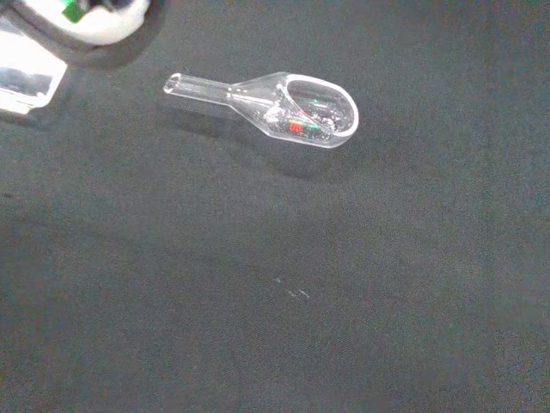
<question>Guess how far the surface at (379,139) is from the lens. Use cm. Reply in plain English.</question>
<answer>Roughly 30.7 centimeters.</answer>
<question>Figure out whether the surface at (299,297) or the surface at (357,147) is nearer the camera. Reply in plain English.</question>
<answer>The surface at (299,297) is closest.</answer>
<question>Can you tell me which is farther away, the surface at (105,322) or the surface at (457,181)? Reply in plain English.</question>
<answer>It would be the surface at (457,181).</answer>
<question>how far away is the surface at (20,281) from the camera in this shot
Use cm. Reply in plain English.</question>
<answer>It's roughly 24.1 centimeters from the lens.</answer>
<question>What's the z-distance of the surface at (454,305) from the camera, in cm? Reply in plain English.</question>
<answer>Looks like 26.9 centimeters.</answer>
